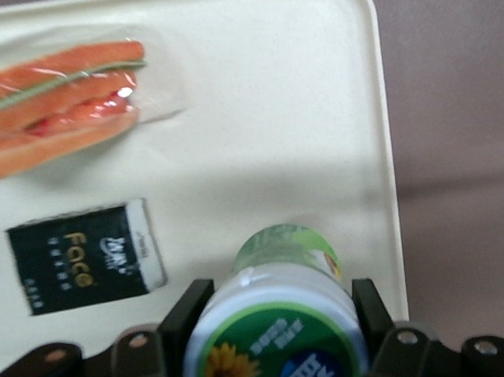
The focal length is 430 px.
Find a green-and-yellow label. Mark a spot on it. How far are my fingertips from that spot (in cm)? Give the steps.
Where the fingertips would meet: pixel (286, 294), depth ≈ 15.5 cm
Green-and-yellow label: pixel (282, 357), depth ≈ 11.8 cm
Forward = object depth - fingertip depth = 11.8 - 15.5 = -3.7 cm
Right of the fingertips ≈ 0.1 cm
Down from the fingertips ≈ 0.5 cm
Straight-line distance = sqrt(forward^2 + right^2 + down^2) = sqrt((-3.7)^2 + 0.1^2 + 0.5^2) = 3.7 cm
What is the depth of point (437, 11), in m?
0.24
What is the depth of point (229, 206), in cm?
25.9
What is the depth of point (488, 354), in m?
0.10
